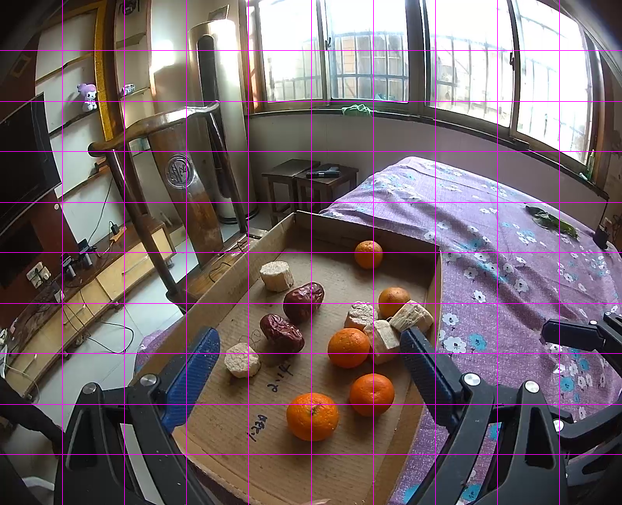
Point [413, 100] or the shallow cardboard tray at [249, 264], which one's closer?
The shallow cardboard tray at [249, 264]
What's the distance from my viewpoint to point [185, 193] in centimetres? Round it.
~63 cm
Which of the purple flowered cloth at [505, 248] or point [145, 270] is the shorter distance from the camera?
The purple flowered cloth at [505, 248]
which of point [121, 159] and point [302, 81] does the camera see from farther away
Point [302, 81]
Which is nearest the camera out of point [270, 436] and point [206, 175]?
Point [270, 436]
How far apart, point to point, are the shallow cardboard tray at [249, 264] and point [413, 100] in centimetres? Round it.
~152 cm
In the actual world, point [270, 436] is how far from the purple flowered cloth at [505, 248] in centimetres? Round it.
~45 cm
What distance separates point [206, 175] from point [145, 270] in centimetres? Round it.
~91 cm
